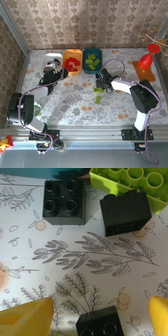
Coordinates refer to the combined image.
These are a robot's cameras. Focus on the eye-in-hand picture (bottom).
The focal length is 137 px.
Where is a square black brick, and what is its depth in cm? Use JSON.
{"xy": [63, 201], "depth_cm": 10.5}
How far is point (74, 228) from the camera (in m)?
0.123
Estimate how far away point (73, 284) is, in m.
0.118
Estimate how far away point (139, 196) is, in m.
0.091
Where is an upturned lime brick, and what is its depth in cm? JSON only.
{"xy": [140, 183], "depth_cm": 10.7}
